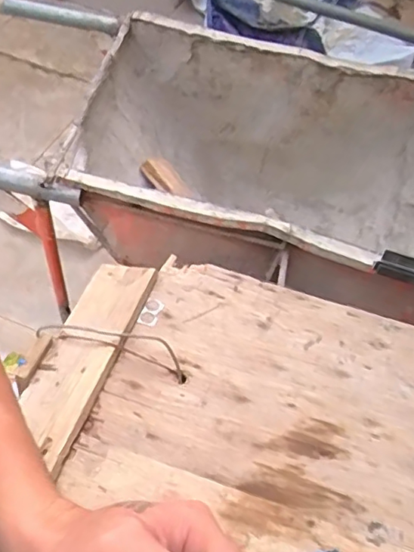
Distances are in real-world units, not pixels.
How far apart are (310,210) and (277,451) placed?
94.3cm

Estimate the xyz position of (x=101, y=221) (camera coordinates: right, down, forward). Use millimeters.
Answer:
(-190, -97, 995)

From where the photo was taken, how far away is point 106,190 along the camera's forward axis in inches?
34.55

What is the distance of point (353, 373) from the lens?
71.4 cm

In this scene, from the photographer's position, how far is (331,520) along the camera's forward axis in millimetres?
592

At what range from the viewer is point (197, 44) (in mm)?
1265

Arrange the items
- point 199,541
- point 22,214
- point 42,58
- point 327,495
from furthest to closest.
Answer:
point 42,58, point 22,214, point 327,495, point 199,541

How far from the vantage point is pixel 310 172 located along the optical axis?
4.808 ft

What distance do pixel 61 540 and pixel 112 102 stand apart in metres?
1.070

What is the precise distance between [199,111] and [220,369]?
2.878ft

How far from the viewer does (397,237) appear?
4.187 ft

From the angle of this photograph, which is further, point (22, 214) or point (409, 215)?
point (409, 215)

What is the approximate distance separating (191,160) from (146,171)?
28.9 cm

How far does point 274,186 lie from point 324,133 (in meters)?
0.191

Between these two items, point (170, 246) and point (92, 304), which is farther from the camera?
point (170, 246)

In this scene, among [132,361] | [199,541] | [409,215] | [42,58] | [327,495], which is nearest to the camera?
[199,541]

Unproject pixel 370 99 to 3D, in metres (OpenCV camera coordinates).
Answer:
(0.368, -0.397, 1.273)

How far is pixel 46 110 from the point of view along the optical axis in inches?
81.27

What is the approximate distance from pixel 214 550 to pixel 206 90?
1.241m

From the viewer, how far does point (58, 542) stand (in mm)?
243

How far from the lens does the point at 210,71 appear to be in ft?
4.311

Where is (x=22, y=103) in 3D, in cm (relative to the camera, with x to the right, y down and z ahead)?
(-69.8, -65.2, 209.0)

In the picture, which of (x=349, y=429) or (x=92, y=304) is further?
(x=92, y=304)
